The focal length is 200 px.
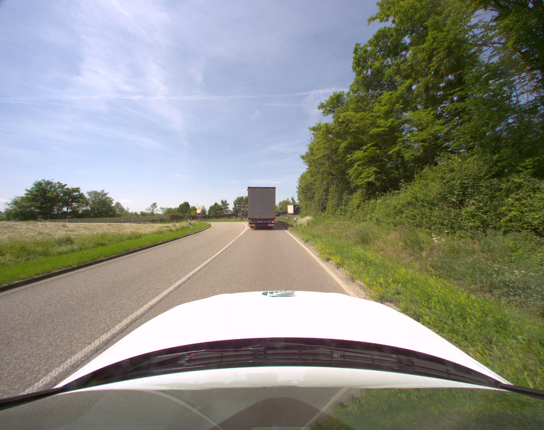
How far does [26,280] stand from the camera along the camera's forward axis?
491 centimetres

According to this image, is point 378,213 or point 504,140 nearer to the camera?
point 504,140

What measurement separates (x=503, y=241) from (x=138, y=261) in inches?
400

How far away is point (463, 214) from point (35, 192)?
70025 mm

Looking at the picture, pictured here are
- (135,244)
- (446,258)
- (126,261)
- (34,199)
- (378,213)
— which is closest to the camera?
(446,258)

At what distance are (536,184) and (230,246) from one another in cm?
984

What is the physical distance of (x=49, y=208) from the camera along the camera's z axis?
146 feet

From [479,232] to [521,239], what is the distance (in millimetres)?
1257

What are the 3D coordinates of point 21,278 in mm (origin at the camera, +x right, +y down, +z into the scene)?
(-6162, 1540, 4929)

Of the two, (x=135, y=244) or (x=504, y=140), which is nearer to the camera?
(x=504, y=140)

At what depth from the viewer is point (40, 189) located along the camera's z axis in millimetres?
43910

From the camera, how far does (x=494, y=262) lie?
160 inches

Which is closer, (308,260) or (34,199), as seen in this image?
(308,260)

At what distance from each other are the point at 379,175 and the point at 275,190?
8.60 m

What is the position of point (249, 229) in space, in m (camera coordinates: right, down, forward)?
(-2.53, 1.50, 19.64)

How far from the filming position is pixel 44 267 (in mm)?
5642

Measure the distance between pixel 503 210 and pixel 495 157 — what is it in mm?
1687

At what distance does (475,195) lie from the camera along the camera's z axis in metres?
5.83

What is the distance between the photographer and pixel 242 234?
15477 millimetres

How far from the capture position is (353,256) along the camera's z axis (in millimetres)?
5803

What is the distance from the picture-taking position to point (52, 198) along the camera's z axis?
43.9 m

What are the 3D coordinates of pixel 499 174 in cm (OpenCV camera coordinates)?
(712, -124, 647)

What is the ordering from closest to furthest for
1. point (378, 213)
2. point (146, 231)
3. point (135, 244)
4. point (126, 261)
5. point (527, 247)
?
point (527, 247)
point (126, 261)
point (135, 244)
point (378, 213)
point (146, 231)
